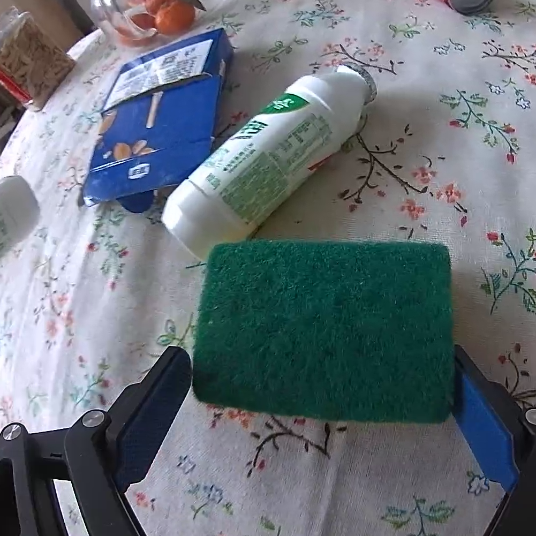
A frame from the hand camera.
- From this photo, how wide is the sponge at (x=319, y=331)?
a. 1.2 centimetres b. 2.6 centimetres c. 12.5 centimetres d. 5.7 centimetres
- d. 5.7 centimetres
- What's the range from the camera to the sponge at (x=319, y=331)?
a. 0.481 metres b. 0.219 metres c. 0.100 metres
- c. 0.100 metres
